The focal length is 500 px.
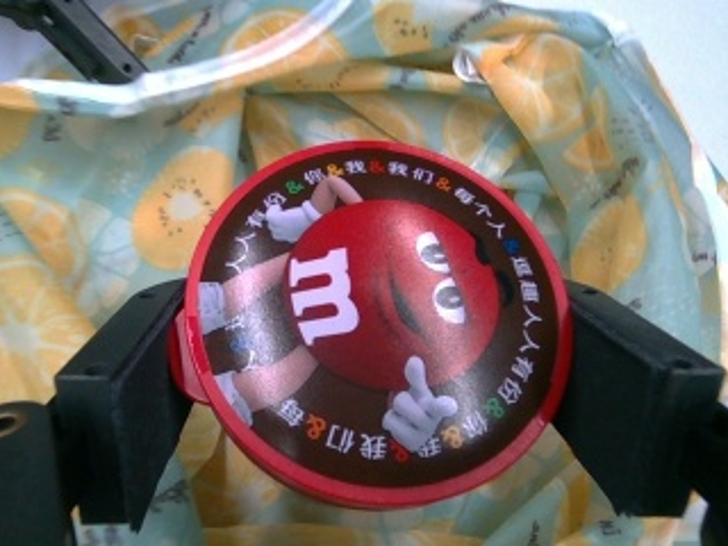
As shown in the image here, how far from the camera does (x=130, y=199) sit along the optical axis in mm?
177

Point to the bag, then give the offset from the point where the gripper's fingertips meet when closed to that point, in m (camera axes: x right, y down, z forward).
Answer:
(69, 228), offset (-0.102, -0.024, 0.052)

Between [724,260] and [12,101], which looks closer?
[12,101]

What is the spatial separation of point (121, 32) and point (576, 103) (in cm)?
18.8

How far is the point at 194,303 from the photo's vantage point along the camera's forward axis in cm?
7.9

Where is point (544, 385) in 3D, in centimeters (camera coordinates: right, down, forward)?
(3.0, 1.9, 8.4)

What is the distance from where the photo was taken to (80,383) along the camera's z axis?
0.202 feet

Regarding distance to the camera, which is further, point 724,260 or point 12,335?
point 724,260

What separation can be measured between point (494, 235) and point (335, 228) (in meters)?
0.03

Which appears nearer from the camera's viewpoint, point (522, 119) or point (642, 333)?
point (642, 333)

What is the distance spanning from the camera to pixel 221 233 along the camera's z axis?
0.276 ft

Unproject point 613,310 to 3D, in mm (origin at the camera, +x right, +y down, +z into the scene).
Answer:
(42, 6, 88)

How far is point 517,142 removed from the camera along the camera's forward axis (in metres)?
0.20

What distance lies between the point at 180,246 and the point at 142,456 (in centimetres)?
10.6

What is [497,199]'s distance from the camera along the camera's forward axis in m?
0.10

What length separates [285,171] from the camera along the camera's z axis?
0.298ft

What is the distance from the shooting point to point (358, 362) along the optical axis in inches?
3.10

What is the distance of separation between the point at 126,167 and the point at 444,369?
152mm
